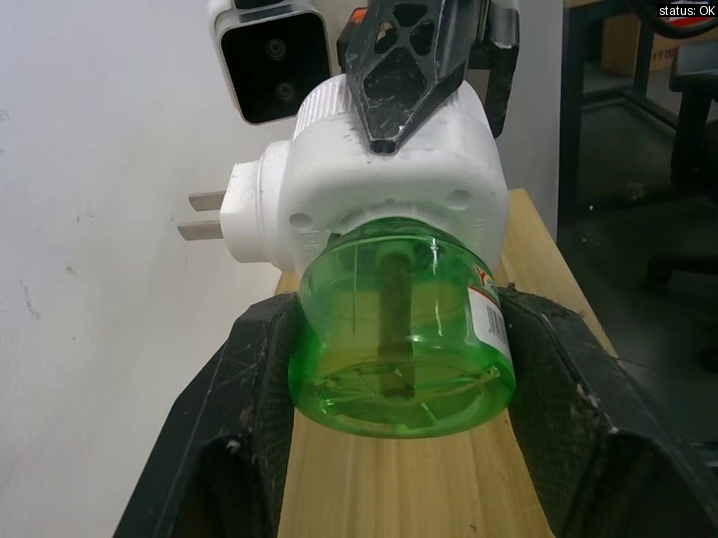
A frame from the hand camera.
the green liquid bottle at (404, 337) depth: 7.5 centimetres
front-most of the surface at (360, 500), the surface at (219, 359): the surface at (219, 359)
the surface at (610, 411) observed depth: 5.8 centimetres
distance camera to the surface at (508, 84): 15.0 centimetres
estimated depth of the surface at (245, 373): 6.6 centimetres
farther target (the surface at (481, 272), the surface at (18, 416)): the surface at (18, 416)
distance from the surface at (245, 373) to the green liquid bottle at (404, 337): 2.6 centimetres
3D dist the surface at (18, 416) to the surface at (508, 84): 24.7 centimetres
